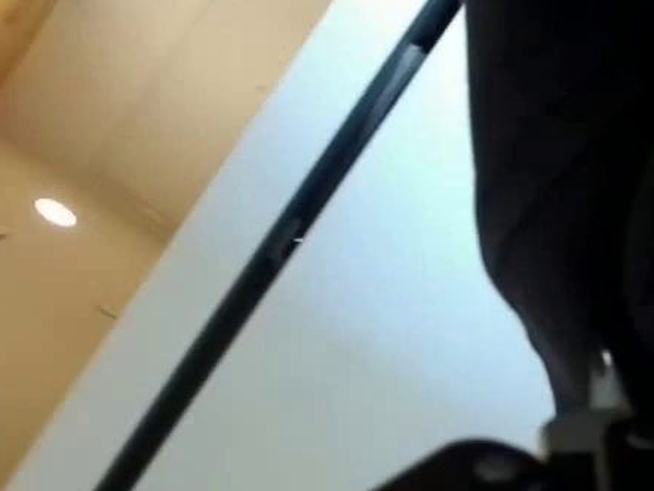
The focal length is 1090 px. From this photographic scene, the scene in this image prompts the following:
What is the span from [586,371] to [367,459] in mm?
1445

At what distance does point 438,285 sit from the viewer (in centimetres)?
158.9

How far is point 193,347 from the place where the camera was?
164.1cm

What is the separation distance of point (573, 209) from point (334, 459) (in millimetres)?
1458

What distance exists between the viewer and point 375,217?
63.52 inches

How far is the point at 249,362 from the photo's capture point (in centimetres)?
161.1

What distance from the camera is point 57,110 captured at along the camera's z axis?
4.696m

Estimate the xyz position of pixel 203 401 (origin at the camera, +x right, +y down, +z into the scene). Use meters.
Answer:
(-0.175, 0.228, 1.613)

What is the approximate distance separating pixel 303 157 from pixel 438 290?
0.931 feet

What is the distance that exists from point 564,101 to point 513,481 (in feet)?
0.209

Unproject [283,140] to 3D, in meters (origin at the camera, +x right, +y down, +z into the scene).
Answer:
(-0.060, -0.156, 1.659)

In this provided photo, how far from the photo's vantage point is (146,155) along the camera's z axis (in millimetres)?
4612

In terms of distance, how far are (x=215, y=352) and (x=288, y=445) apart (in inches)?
6.98

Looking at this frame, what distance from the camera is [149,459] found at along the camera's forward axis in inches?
64.40

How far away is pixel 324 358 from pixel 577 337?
4.733ft

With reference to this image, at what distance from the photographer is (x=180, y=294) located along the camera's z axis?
5.414ft

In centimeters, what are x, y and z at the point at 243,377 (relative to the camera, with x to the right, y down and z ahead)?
(-11.7, 19.4, 160.9)

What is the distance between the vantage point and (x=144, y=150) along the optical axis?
4615mm
